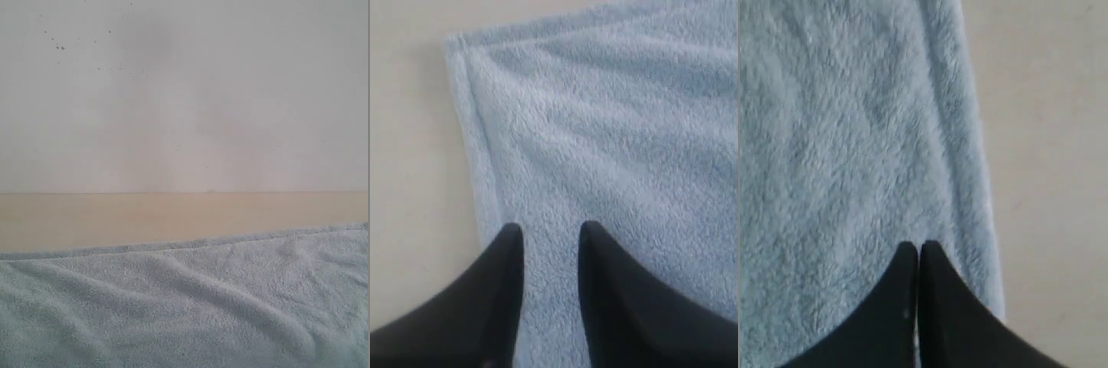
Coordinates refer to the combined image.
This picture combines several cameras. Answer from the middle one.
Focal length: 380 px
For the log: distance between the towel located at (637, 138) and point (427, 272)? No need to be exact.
~7 in.

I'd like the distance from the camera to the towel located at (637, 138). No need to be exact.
~11 in.

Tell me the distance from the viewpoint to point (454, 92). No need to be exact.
~12 in.

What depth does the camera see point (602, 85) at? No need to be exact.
~11 in.

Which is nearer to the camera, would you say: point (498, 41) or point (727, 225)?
Point (727, 225).

